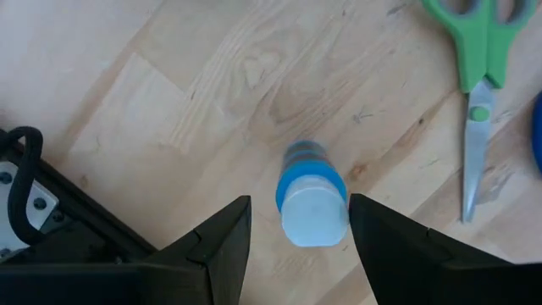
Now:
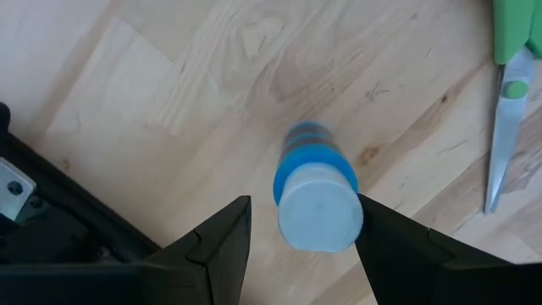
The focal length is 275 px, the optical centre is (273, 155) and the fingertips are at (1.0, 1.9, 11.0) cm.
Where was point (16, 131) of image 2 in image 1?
[43, 153]
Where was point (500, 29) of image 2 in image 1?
[462, 63]
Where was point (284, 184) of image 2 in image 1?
[285, 192]
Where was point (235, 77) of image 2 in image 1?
[238, 104]
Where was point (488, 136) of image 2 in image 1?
[460, 154]
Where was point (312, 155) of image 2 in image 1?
[308, 169]
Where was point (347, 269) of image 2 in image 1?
[345, 274]
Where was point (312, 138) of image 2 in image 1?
[308, 154]
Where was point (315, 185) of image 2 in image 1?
[311, 191]
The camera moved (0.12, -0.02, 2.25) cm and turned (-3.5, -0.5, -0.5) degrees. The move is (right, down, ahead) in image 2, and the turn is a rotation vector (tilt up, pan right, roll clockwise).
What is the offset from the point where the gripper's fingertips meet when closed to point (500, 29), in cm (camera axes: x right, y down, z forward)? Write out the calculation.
Match in image 1: (462, 63)
Lens distortion: small
Corrected for the turn = (462, 63) rotated by (3.5, 0.5, 0.5) degrees = (471, 45)
Disparity in x = 471 − 500 = -29 px
Pixels from centre = 471 − 273 = 198 px
Depth = (focal length × move right − pixels from centre × move ahead) ÷ disparity = (275 × 0.12 − 198 × 2.25) ÷ (-29) = (33 − 445.5) ÷ (-29) = -412.5 ÷ (-29) = 14.2 cm
Right of the camera ≈ 11.9 cm
Down from the camera ≈ -6.6 cm
From the fingertips = (right, down, depth) − fingertips = (11.9, -6.6, 14.2) − (1.0, 1.9, 11.0) = (10.9, -8.5, 3.2) cm
Between the fingers? no
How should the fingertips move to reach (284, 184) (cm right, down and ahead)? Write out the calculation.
Match in image 1: (285, 192)
Lens distortion: small
Corrected for the turn = (285, 192) rotated by (3.5, 0.5, 0.5) degrees = (287, 175)
Disparity in y = 175 − 184 = -9 px, too small to triangulate
Depth by eye ≈ 9.8 cm
Right of the camera = (x − centre x) × depth ÷ focal length = (284 − 273) × 9.8 ÷ 275 = 0.4 cm
Down from the camera = (y − centre y) × depth ÷ focal length = (184 − 155) × 9.8 ÷ 275 = 1.0 cm
From the fingertips = (right, down, depth) − fingertips = (0.4, 1.0, 9.8) − (1.0, 1.9, 11.0) = (-0.6, -0.9, -1.2) cm
Between the fingers? maybe
